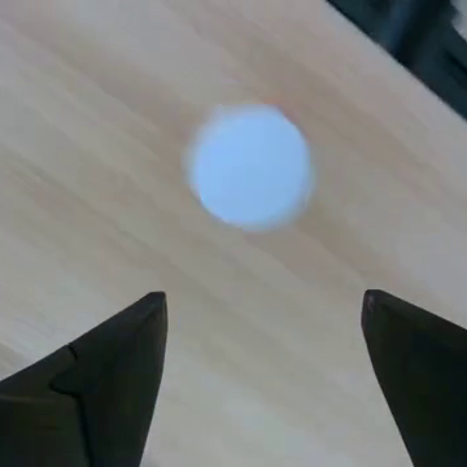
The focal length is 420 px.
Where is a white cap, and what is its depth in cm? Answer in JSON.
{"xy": [248, 166], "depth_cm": 8.8}
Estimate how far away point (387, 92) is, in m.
0.139
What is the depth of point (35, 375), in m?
0.064
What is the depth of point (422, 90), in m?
0.138
